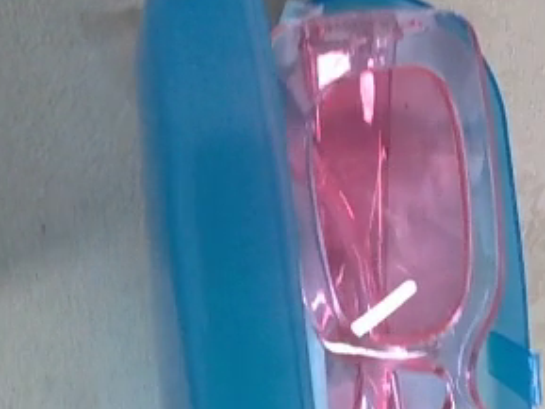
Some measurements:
Is the camera closer to the open blue case at x=225, y=342 than to pixel x=332, y=244? Answer yes or no.
Answer:
yes
Is the camera closer to pixel x=402, y=294 than to pixel x=225, y=364? Answer yes or no.
Answer:
no
Is the camera closer to pixel x=459, y=377 than to pixel x=283, y=404? Answer yes or no.
Answer:
no
Is the camera closer to pixel x=368, y=119 than to pixel x=257, y=219? Answer yes or no.
Answer:
no
